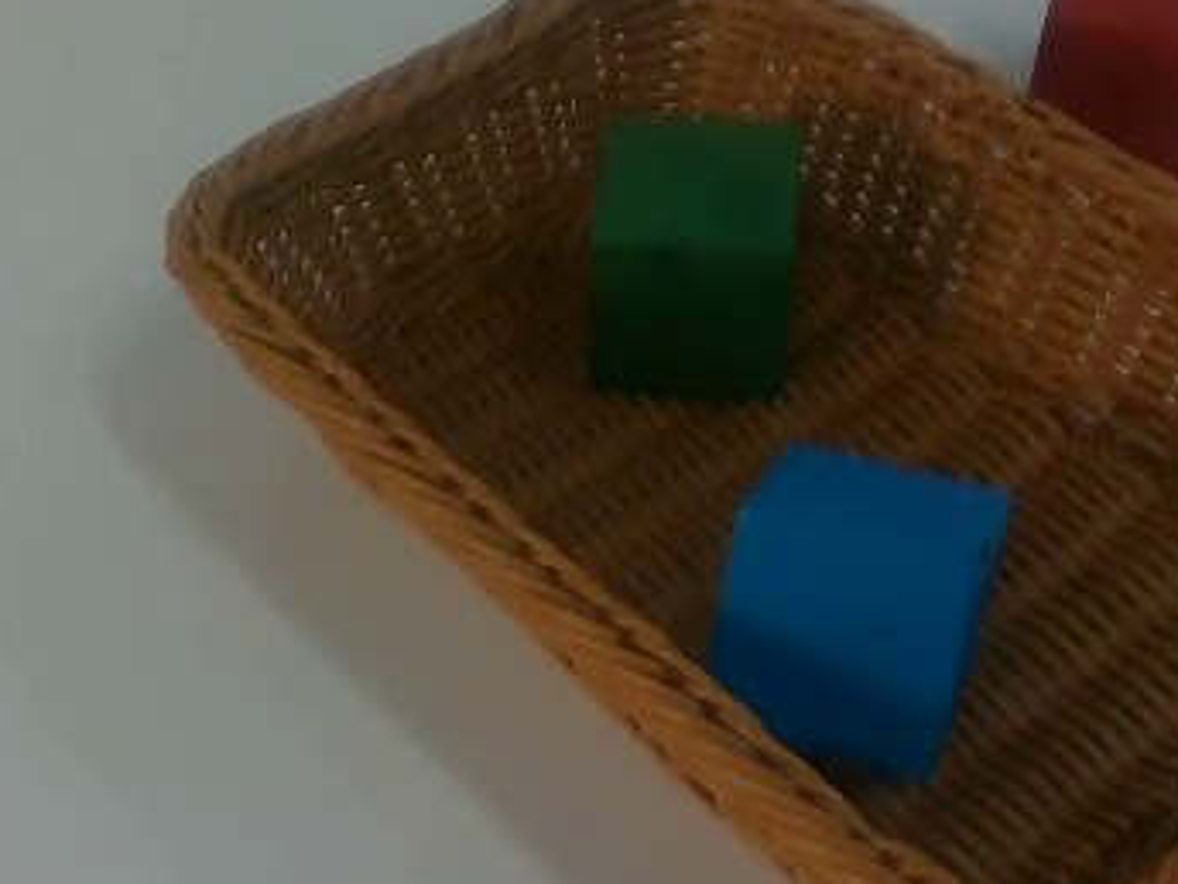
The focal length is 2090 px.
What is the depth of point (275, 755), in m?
0.48
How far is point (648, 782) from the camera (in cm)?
47.4
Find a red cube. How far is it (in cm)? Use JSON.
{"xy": [1145, 1], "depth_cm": 56.9}
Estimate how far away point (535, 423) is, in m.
0.54
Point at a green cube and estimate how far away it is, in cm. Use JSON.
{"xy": [696, 203], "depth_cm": 50.6}
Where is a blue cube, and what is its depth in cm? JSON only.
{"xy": [857, 580], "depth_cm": 42.1}
